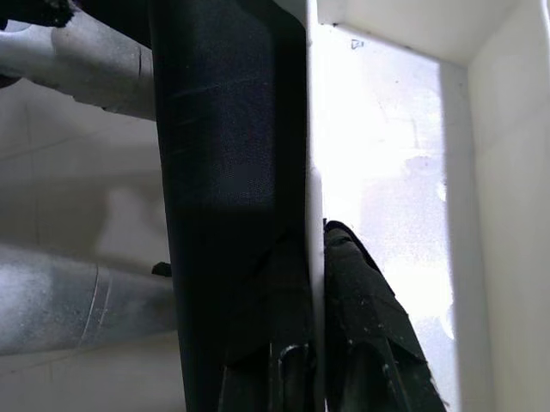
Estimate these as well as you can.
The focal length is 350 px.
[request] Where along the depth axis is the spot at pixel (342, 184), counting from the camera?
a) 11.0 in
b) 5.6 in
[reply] b
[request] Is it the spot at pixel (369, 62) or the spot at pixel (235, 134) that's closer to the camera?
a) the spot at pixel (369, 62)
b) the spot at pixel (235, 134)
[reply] b
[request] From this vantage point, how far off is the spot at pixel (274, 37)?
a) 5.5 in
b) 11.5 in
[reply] a
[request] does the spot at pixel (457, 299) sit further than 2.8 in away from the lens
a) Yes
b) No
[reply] a
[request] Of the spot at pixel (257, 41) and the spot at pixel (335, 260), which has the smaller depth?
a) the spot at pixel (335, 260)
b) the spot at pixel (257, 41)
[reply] a
